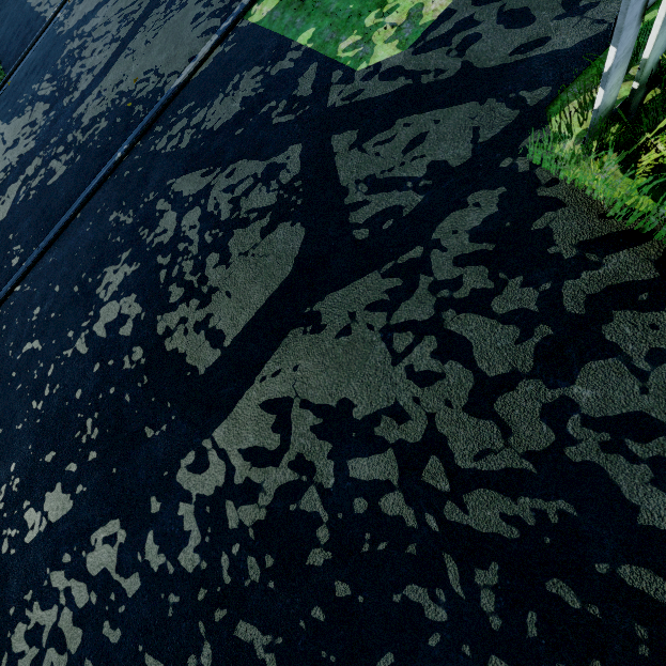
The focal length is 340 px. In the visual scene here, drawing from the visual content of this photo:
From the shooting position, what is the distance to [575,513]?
139 centimetres

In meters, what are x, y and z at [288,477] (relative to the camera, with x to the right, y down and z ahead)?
(-0.27, 0.86, 2.04)

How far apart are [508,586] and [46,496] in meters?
3.66

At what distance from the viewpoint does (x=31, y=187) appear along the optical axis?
557cm

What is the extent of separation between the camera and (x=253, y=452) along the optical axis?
2.21 metres

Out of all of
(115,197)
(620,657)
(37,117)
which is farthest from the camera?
(37,117)

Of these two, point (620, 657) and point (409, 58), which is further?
point (409, 58)

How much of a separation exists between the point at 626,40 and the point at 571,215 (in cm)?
70

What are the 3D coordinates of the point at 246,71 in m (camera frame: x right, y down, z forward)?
(-0.92, -2.79, 3.65)

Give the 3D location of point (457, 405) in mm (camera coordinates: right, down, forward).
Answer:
(630, 370, 1731)

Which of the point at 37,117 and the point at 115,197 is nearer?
the point at 115,197

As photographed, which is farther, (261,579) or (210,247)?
(210,247)

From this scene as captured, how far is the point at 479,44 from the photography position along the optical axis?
7.71 ft

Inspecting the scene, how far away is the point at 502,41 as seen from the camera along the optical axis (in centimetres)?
227

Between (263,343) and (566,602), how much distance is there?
2.04 m

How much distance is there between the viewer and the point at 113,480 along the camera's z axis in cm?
272

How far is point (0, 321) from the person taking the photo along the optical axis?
4.68 meters

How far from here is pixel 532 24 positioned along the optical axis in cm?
221

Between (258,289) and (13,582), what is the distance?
10.7 ft

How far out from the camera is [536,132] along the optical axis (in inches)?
78.6

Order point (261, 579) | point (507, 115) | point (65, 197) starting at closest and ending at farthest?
1. point (261, 579)
2. point (507, 115)
3. point (65, 197)

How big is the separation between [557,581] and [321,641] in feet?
3.74

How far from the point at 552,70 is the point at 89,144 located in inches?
231
